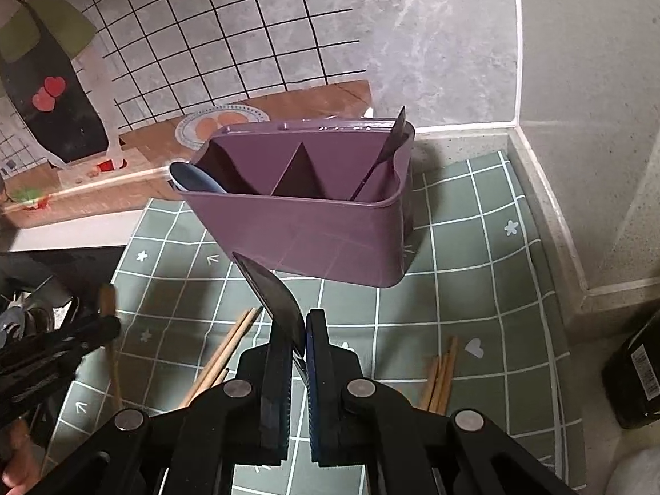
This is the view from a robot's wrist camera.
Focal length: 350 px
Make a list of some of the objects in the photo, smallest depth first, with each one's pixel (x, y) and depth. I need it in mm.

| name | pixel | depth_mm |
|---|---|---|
| purple plastic utensil holder | [286, 208] | 244 |
| blue spoon | [188, 177] | 288 |

